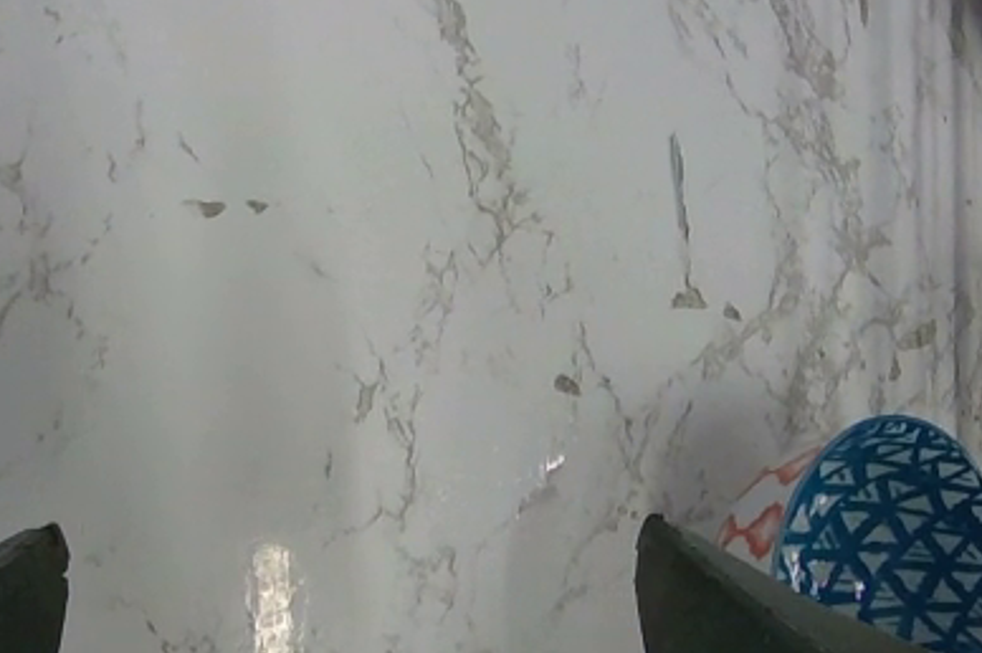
**Question:** Would you say the blue bowl seen at (x=892, y=535) is less than 10cm from the gripper's fingertips?
**Answer:** no

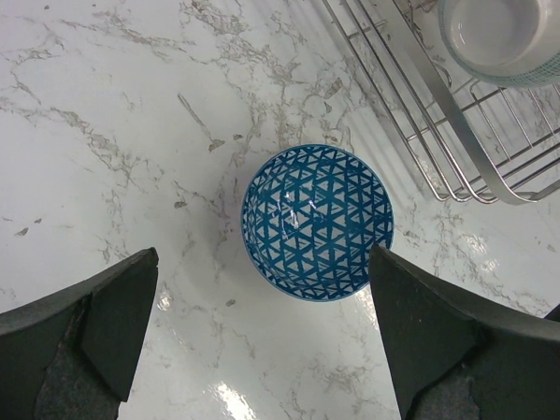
**Question:** Would you say the rack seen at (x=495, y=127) is less than 19cm from the gripper's fingertips?
**Answer:** no

